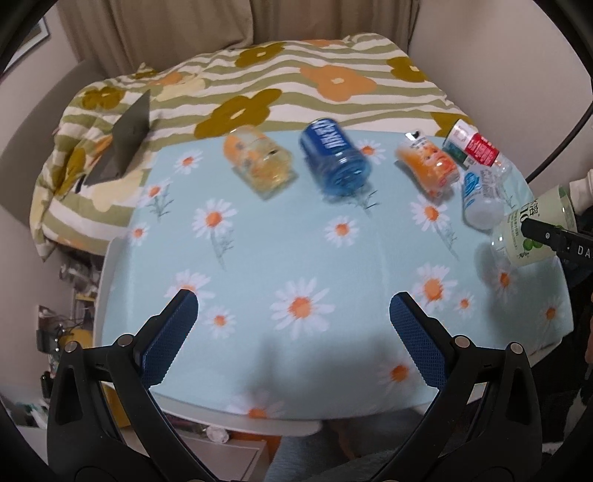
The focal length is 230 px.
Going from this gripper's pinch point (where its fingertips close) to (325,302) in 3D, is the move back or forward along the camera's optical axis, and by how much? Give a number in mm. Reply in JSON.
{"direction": "forward", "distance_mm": 98}

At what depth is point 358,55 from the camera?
0.85 metres

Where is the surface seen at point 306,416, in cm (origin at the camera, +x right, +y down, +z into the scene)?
(1.1, 19.0, 17.0)

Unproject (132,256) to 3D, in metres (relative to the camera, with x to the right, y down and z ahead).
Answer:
(-0.230, 0.042, 0.261)

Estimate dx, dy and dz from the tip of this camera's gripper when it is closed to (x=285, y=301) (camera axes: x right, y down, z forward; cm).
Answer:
(-1.0, 4.4, 10.1)

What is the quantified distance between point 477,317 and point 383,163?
9.90 inches

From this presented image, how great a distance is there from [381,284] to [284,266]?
110mm

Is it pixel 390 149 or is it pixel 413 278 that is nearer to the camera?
pixel 413 278

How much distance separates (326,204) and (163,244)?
222 millimetres

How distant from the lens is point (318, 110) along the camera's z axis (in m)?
0.63

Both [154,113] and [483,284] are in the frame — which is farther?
[154,113]

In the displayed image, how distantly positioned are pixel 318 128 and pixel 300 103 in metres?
0.45

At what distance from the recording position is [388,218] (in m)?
0.27

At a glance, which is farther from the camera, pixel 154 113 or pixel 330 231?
pixel 154 113

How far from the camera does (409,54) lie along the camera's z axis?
3.292ft

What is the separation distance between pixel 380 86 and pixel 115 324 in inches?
39.24

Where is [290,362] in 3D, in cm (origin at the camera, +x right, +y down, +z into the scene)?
(-0.5, 13.7, 20.1)

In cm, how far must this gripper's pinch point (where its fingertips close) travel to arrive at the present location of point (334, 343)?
12.0

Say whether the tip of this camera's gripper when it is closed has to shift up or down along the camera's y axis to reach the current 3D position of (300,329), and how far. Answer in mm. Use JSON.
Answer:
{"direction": "down", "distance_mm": 70}

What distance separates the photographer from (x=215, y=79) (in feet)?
2.71

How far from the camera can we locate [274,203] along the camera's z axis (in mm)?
288

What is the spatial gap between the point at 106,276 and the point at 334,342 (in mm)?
291

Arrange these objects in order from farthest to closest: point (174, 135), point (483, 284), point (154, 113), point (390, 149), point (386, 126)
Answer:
point (154, 113) → point (174, 135) → point (386, 126) → point (390, 149) → point (483, 284)

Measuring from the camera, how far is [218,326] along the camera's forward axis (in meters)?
0.22

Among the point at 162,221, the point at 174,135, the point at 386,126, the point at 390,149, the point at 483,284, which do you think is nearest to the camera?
the point at 483,284

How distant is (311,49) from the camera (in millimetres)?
863

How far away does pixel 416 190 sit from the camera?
0.28 metres
